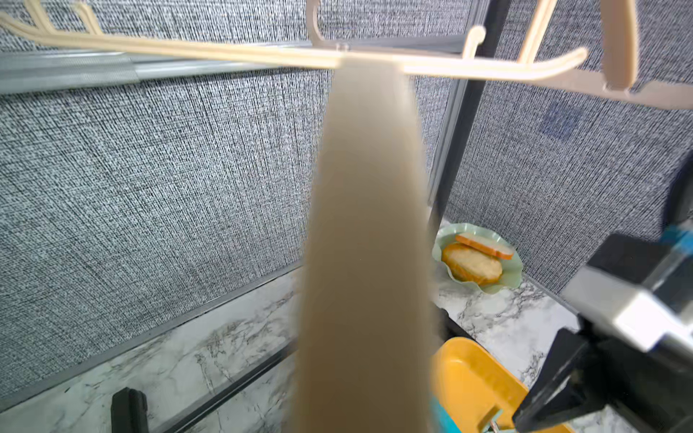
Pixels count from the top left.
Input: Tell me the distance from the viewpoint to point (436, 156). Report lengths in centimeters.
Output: 80.7 centimeters
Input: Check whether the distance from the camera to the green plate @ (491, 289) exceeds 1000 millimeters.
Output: no
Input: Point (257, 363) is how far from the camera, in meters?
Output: 0.470 meters
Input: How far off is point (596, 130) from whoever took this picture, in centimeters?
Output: 49.4 centimeters
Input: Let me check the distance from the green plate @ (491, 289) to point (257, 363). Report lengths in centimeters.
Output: 54.5 centimeters
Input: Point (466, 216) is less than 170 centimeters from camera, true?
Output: yes
